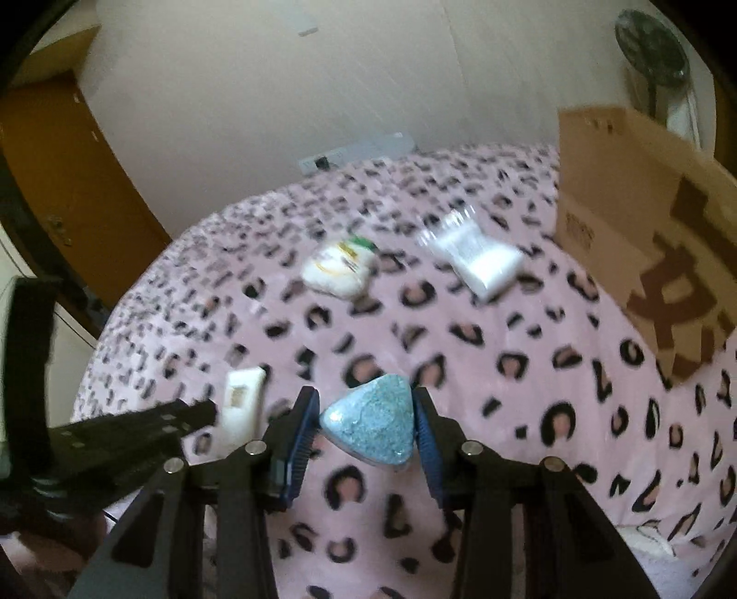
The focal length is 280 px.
The point at (388,443) and the point at (358,279): which is further from the camera? point at (358,279)
Looking at this photo, what's the depth of the pink leopard-print blanket @ (507,415), in cm? Number only. 18.7
How far apart, point to point, are the point at (358,279) and the pink leopard-print blanket @ (507,415), in cm? Number only. 19.3
What is the Euclidean distance between the point at (298,459) and the tube @ (242,406), in cm? Number only. 19.7
